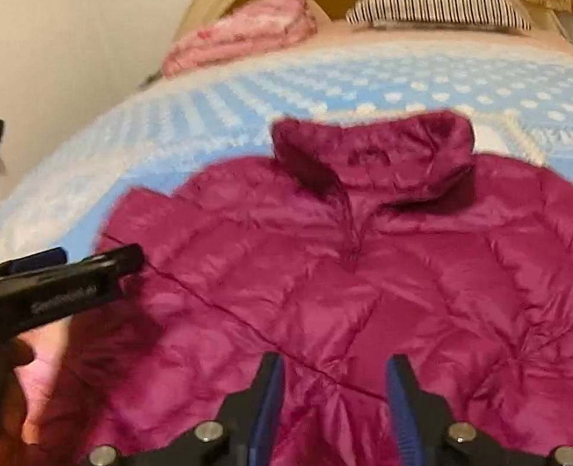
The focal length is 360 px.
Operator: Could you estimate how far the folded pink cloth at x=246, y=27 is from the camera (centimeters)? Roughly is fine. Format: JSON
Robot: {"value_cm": 116}
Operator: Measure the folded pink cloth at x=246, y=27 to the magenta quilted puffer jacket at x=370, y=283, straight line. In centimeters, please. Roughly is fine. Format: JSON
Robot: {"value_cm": 124}
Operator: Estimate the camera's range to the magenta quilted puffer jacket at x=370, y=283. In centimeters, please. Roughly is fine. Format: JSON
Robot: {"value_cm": 23}
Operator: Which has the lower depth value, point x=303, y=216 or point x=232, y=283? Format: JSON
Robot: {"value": "point x=232, y=283"}
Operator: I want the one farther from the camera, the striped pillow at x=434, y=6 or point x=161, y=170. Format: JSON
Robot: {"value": "striped pillow at x=434, y=6"}
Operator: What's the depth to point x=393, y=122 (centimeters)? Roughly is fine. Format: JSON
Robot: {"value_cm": 38}
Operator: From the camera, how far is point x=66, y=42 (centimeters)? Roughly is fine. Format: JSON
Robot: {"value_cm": 161}
